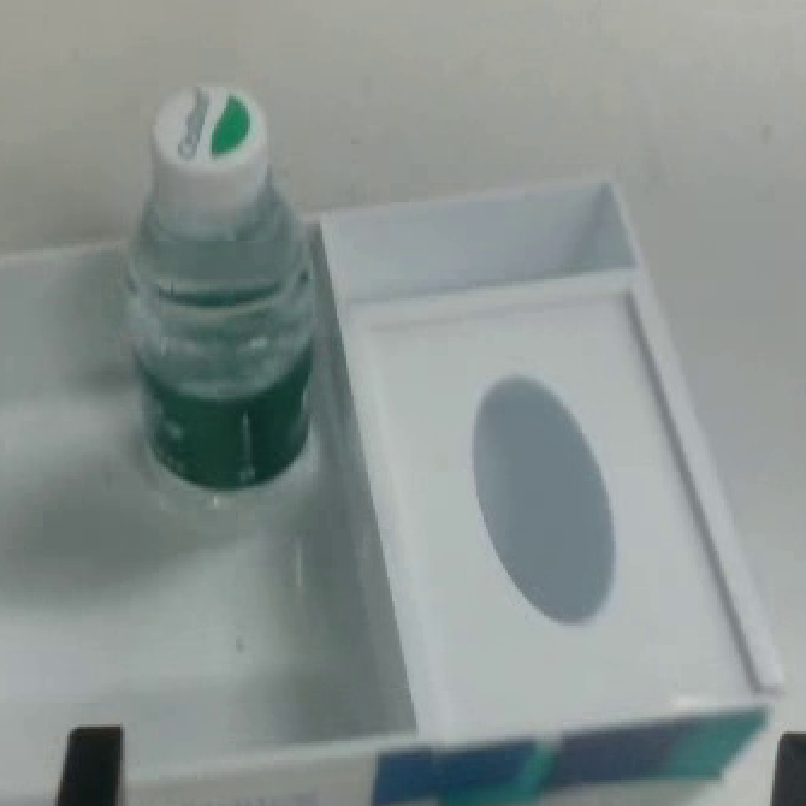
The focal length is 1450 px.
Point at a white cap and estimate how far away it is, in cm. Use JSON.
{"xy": [210, 126], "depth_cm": 39.6}
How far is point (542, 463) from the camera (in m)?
0.477
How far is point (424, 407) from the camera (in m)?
0.490
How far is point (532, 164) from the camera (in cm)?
62.6
